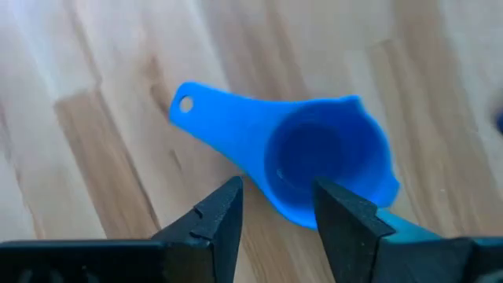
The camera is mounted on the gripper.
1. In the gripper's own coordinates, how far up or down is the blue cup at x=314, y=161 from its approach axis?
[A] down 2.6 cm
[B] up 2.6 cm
[A]
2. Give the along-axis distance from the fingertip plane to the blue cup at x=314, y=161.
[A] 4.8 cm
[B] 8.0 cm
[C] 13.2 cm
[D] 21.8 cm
[B]
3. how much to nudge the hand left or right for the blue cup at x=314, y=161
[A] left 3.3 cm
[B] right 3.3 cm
[B]
